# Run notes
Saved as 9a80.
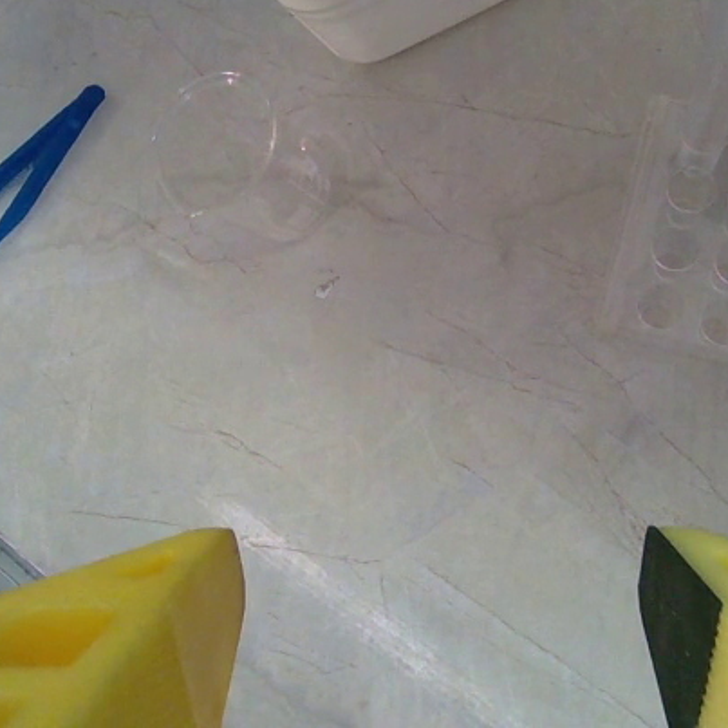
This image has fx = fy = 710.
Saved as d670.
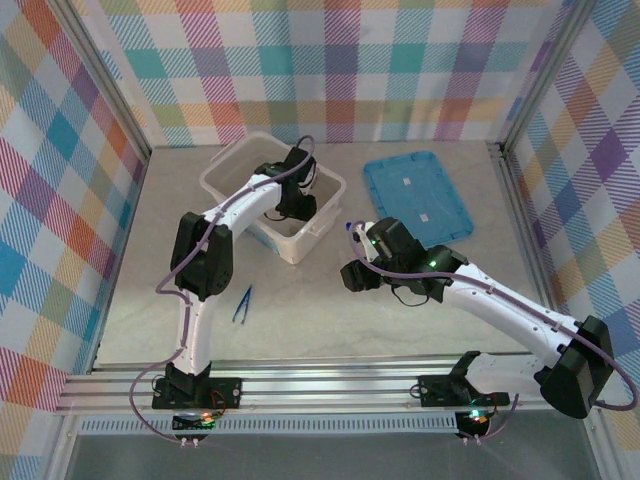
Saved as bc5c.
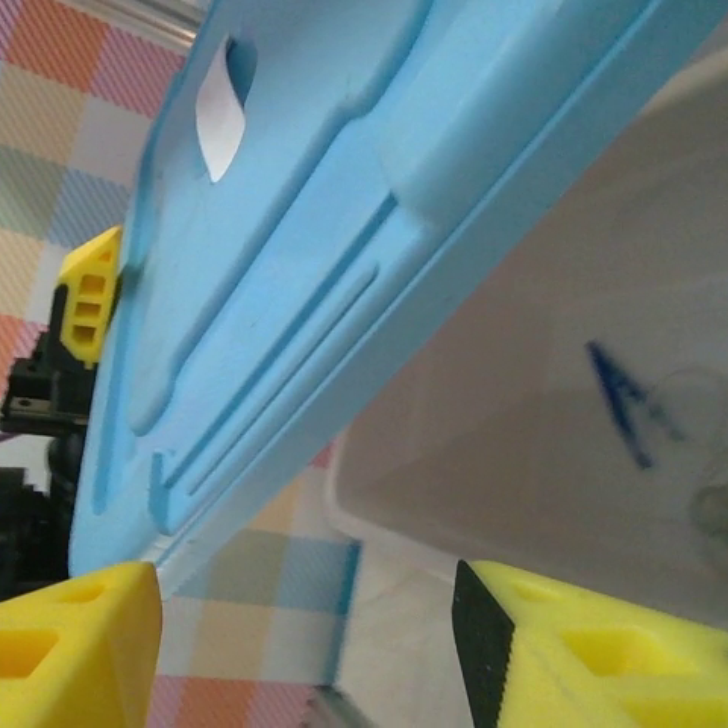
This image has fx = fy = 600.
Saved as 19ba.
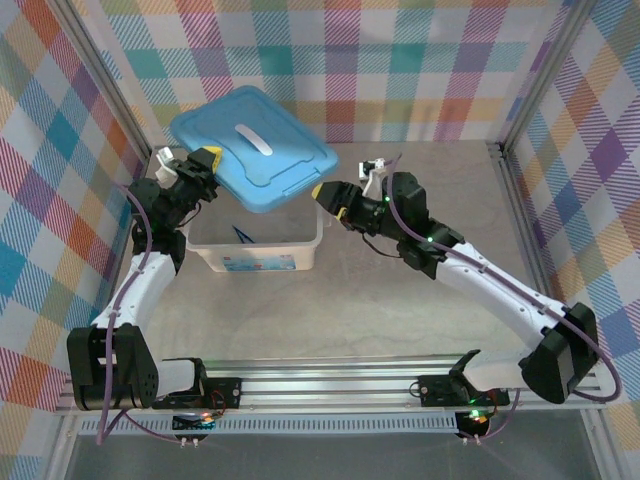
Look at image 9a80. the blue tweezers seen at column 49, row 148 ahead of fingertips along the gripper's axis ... 25.7 cm
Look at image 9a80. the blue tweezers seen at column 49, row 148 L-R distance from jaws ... left: 18.0 cm
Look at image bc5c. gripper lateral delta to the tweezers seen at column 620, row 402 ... right: 22.9 cm
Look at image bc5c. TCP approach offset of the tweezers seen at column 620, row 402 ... 30.4 cm
